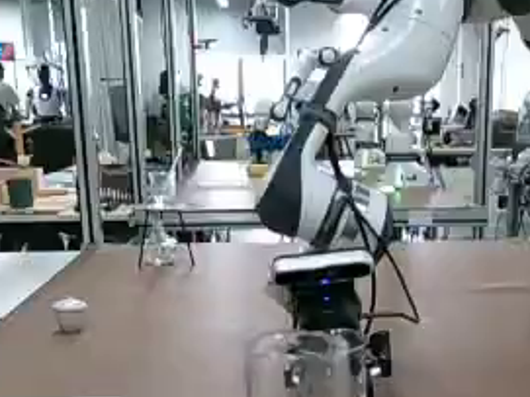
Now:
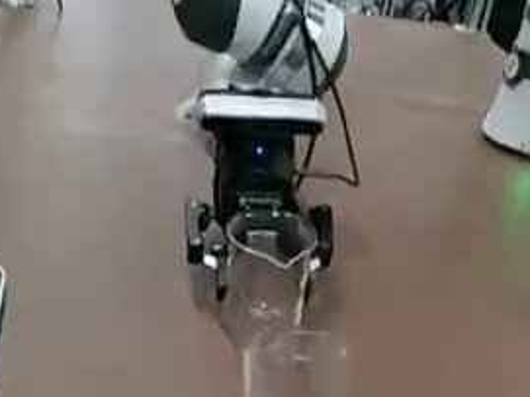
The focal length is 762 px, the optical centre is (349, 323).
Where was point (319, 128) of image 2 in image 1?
[367, 269]
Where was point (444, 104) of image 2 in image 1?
[512, 286]
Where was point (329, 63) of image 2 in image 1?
[378, 231]
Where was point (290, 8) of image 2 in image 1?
[340, 194]
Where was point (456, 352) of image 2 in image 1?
out of view
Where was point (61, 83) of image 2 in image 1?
[188, 302]
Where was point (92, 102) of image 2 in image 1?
[210, 311]
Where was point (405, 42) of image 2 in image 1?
[479, 251]
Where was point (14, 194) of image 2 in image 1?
[143, 365]
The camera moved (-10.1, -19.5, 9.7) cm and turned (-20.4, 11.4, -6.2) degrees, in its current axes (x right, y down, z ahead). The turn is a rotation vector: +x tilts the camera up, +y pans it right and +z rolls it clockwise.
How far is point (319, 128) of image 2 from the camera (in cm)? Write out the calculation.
Same point in image 1: (367, 269)
Lens distortion: small
Without the rotation = (367, 269) rotated by (20.4, -11.4, 6.2) degrees = (229, -33)
Shift in y = -33 - 128 = -161 px
Pixels from centre = -33 - 323 = -356 px
Depth = (focal length * move down - pixels from centre * move ahead) / shift = (762 * (-19.5) - (-356) * 9.7) / (-161) = (-14859 - (-3453.2)) / (-161) = -11405.8 / (-161) = 70.8 cm
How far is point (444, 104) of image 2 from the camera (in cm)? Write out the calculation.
Same point in image 1: (512, 286)
Lens distortion: small
Without the rotation = (512, 286) rotated by (20.4, -11.4, 6.2) degrees = (382, 12)
Shift in y = 12 - 104 = -92 px
Pixels from centre = 12 - 323 = -311 px
Depth = (focal length * move down - pixels from centre * move ahead) / shift = (762 * (-19.5) - (-311) * 9.7) / (-92) = (-14859 - (-3016.7)) / (-92) = -11842.3 / (-92) = 128.7 cm
